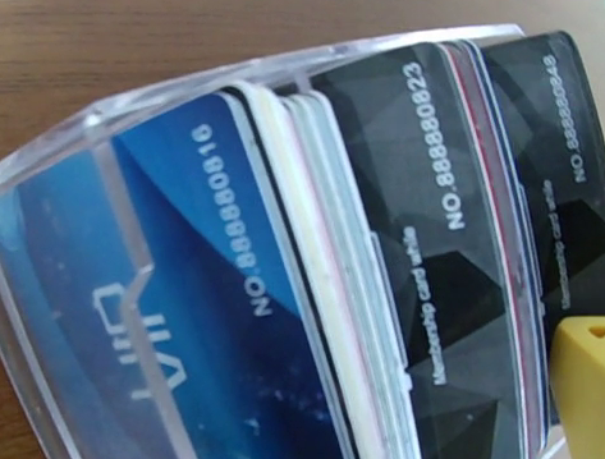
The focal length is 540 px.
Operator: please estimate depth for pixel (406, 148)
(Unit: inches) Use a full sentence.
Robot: In camera coordinates, pixel (406, 148) has a depth of 3.1 inches.
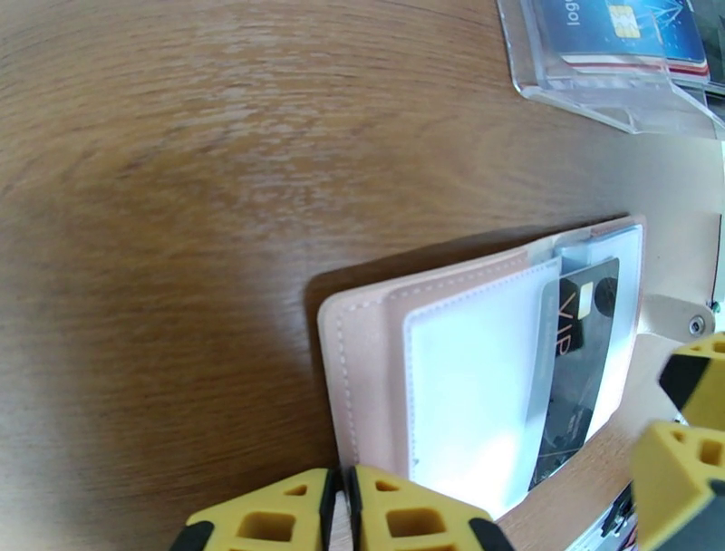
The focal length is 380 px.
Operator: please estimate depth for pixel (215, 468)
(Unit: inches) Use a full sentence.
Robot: In camera coordinates, pixel (215, 468) has a depth of 2.9 inches.
